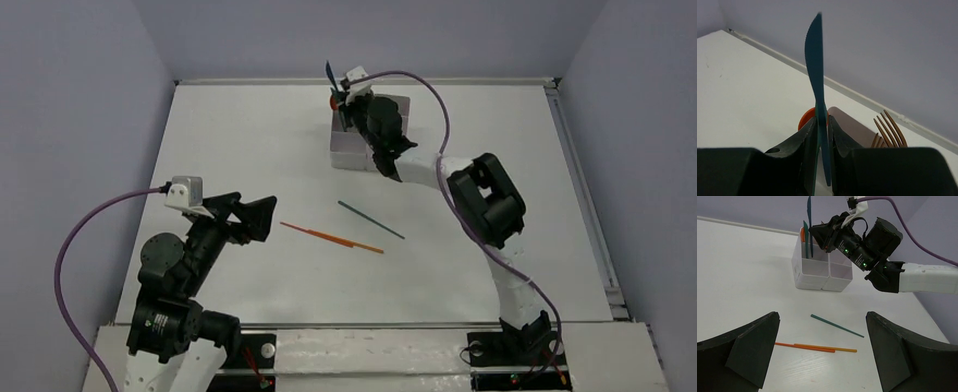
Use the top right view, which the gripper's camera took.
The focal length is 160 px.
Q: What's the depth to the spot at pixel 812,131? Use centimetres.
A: 10.6 cm
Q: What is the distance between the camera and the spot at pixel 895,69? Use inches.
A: 13.3 in
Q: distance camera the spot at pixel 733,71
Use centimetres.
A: 40.3 cm
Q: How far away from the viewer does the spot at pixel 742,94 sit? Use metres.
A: 0.361 m
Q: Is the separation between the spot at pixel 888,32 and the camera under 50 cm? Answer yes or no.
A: Yes
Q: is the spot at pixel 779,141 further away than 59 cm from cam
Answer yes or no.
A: No
